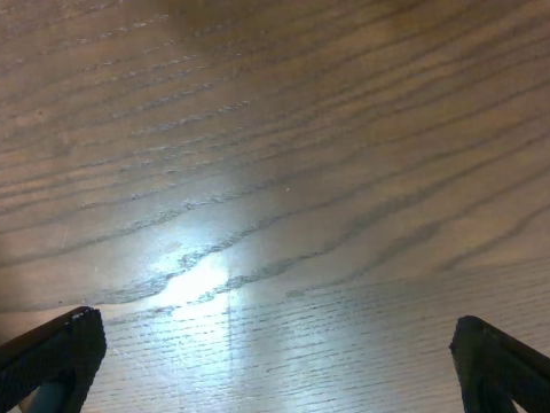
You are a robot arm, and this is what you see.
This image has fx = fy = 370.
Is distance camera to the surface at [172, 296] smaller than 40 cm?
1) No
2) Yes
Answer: 2)
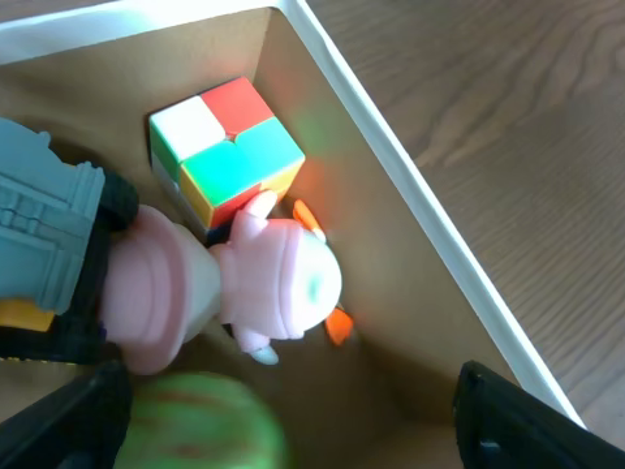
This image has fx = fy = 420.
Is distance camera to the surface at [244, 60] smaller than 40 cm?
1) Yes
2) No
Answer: 1)
